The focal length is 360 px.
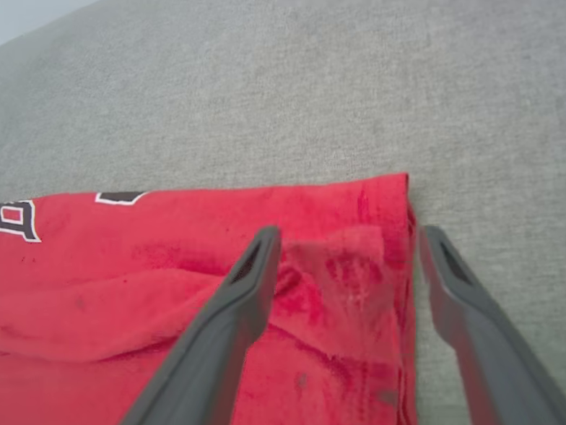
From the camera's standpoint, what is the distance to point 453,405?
4.75 inches

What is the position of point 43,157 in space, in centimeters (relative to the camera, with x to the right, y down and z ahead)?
(-18.2, -4.2, 30.0)

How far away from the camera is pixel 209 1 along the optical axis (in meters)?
0.31

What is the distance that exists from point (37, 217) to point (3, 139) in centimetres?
15.8

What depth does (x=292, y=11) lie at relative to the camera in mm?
250

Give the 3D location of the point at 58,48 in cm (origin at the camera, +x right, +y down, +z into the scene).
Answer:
(-23.8, -17.7, 41.5)

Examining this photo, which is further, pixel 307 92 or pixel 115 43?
pixel 115 43

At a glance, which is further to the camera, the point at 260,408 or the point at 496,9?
the point at 496,9

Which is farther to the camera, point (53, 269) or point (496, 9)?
point (53, 269)

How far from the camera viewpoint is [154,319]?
17.6cm

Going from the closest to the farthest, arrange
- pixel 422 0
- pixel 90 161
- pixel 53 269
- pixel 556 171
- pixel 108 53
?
pixel 556 171 → pixel 422 0 → pixel 53 269 → pixel 90 161 → pixel 108 53

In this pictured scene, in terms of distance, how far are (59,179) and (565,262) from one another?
0.31m

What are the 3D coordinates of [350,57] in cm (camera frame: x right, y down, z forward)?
(4.0, -9.1, 20.4)

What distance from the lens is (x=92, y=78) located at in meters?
0.33

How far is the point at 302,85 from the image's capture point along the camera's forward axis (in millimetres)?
210

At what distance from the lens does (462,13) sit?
0.603 feet

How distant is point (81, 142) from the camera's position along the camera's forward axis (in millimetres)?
285

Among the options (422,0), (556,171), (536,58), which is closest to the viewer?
(556,171)

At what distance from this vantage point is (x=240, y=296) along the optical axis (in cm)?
8.2

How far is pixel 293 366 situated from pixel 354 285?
0.143 ft

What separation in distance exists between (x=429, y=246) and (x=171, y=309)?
12.8 cm

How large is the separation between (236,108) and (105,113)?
122 mm

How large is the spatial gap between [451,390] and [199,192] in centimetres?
15.1
